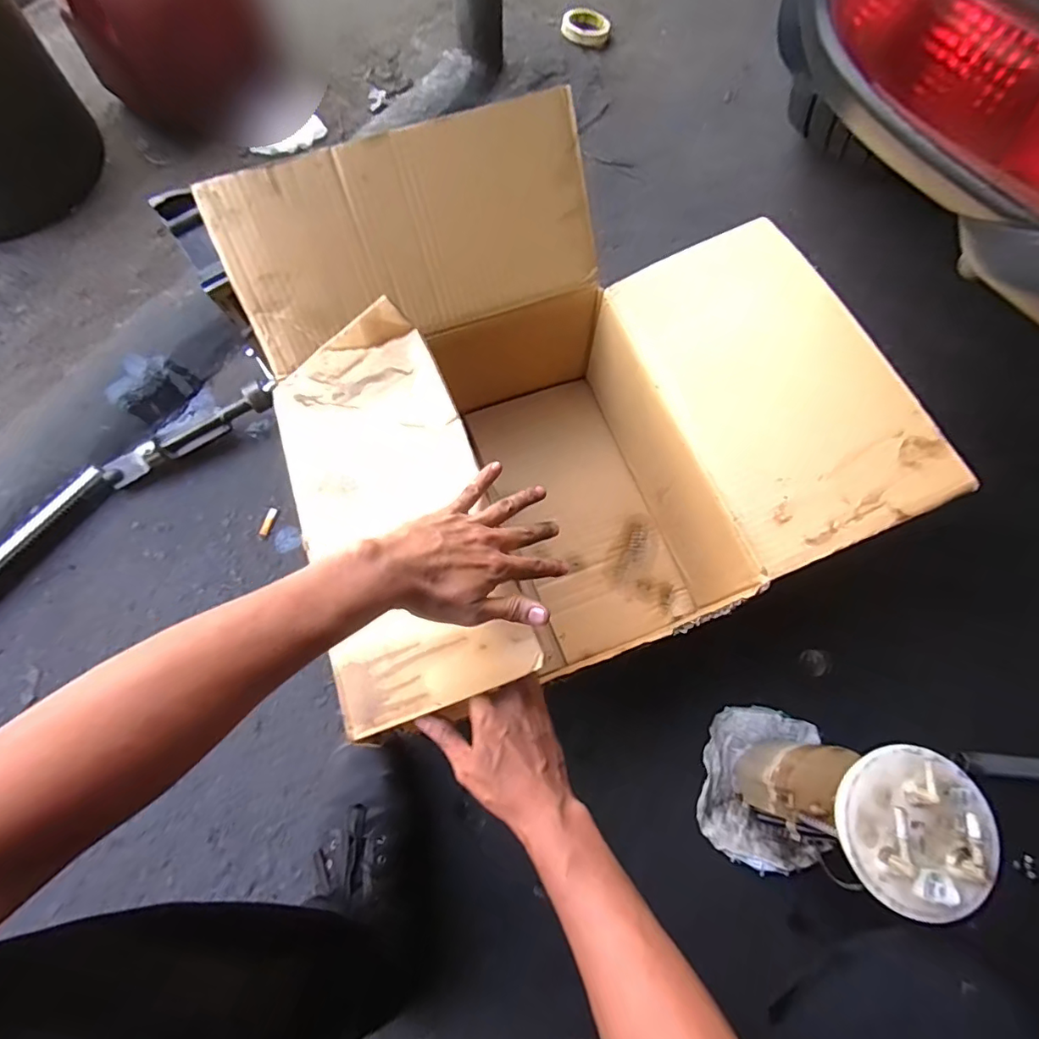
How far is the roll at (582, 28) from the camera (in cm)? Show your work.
Edges: (560, 29), (611, 29)
True size ≈ 10.7 cm
Size in the image = 611 - 560 = 51 px
Focal length ≈ 540 px
Depth = focal length · true size / size in the image = 540 · 10.7 / 51 = 113.3 cm
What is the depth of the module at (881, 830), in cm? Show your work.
Edges: (756, 744), (980, 909)
True size ≈ 28.7 cm
Size in the image = √((980 - 756)² + (909 - 744)²) = 278 px
Depth = focal length · true size / size in the image = 540 · 28.7 / 278 = 55.7 cm
